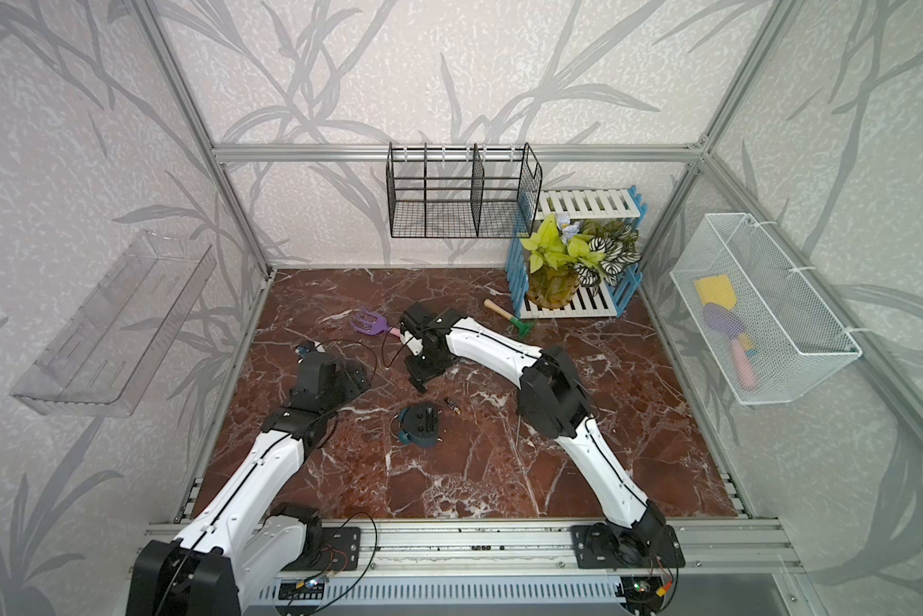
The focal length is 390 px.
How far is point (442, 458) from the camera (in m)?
0.87
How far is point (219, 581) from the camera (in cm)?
39.0
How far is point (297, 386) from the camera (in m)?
0.64
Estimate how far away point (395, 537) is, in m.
0.78
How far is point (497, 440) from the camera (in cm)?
88.8
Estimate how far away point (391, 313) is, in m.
1.12
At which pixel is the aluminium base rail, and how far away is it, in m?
(378, 547), 0.765 m
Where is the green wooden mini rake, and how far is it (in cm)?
(523, 328), 108.8 cm
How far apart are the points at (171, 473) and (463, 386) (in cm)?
66.6
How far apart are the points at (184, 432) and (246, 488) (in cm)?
53.4
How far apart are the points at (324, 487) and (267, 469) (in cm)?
35.7
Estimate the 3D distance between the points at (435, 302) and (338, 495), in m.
0.56
